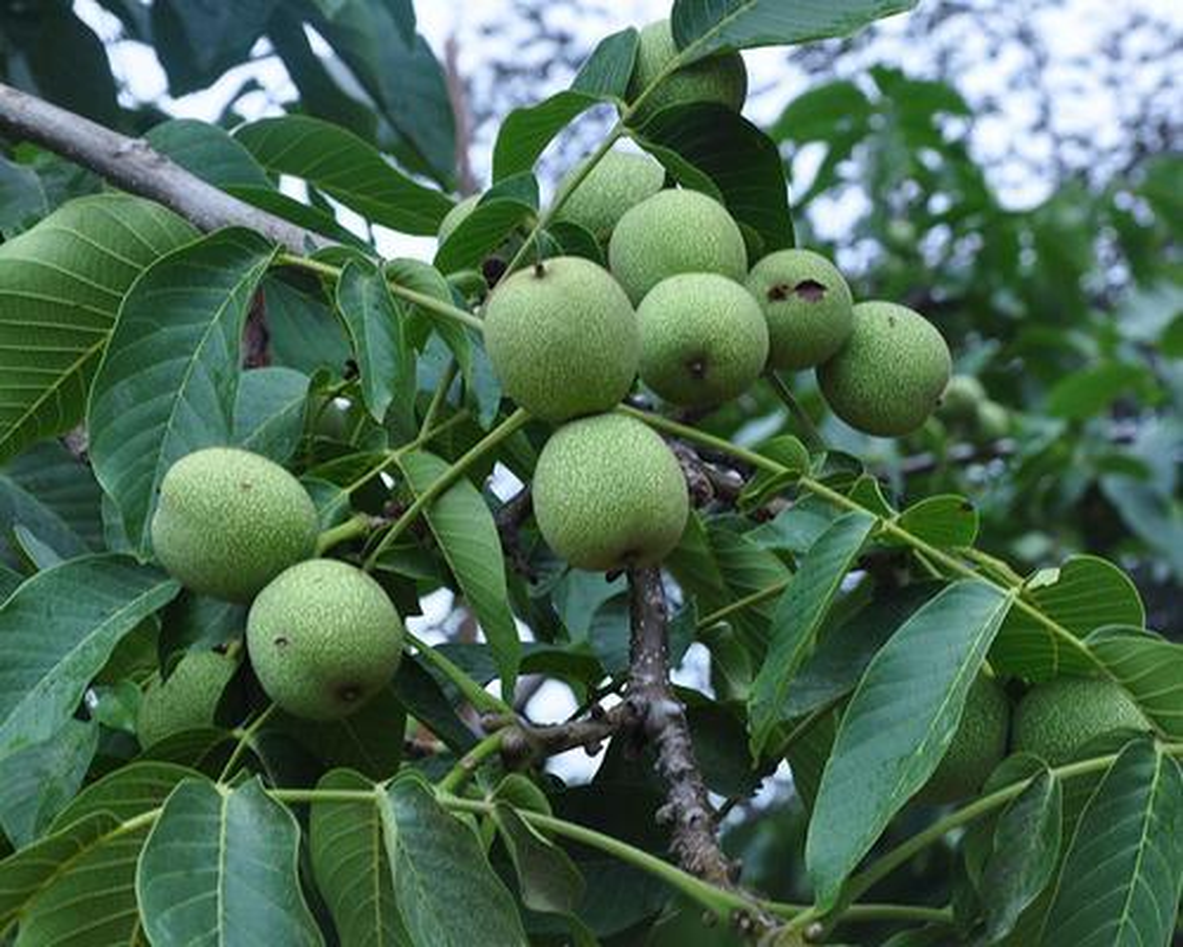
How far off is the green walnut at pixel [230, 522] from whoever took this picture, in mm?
about 889 mm
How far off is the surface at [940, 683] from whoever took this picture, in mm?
about 847 mm
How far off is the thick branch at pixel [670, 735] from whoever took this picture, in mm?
about 908 mm
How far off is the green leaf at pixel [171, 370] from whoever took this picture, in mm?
about 931 mm
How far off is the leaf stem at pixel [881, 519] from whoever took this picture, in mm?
about 933 mm
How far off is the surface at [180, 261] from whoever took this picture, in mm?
about 935 mm
